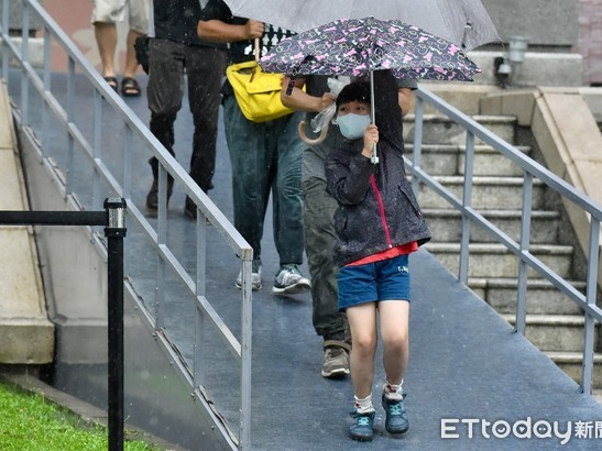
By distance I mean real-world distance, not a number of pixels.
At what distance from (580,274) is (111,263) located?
10.8m

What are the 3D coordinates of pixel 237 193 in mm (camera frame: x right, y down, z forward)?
(-351, -179, 16704)

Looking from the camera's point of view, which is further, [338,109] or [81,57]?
[81,57]

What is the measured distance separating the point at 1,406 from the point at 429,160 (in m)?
7.52

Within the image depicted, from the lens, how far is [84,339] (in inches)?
676

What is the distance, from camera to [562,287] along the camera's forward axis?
621 inches

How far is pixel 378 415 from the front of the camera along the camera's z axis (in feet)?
46.0

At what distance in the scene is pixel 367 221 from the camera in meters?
13.0

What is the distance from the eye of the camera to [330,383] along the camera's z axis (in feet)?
48.1

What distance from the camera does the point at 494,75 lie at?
26.0 metres

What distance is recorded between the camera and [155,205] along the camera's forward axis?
18.3m

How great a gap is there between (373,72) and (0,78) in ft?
28.7

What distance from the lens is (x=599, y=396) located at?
19.1m

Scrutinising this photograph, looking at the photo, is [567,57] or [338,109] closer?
[338,109]

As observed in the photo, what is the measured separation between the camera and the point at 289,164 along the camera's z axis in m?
16.5

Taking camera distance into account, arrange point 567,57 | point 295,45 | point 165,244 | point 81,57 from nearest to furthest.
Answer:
point 295,45 → point 165,244 → point 81,57 → point 567,57

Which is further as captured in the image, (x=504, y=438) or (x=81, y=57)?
(x=81, y=57)

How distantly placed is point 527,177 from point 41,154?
3.97 meters

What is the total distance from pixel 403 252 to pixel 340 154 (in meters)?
0.51

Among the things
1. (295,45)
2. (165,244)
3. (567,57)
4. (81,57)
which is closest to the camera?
(295,45)

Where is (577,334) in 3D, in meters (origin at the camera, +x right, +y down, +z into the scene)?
(1.83, 0.72, 20.07)

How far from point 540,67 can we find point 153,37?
26.0ft

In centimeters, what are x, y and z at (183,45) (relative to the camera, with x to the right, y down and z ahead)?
(-73, -111, 1871)
